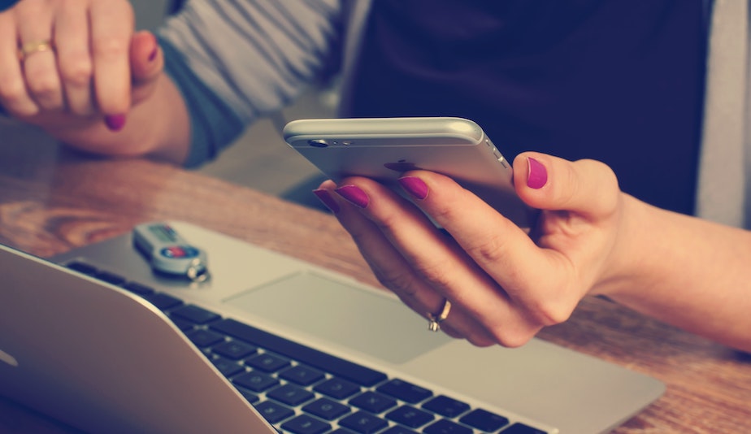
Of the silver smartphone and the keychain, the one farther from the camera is the keychain.
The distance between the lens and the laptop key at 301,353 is 50.5 centimeters.
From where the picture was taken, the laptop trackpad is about 55.6 centimeters away.
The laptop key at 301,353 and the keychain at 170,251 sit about 10.2 centimeters from each other.
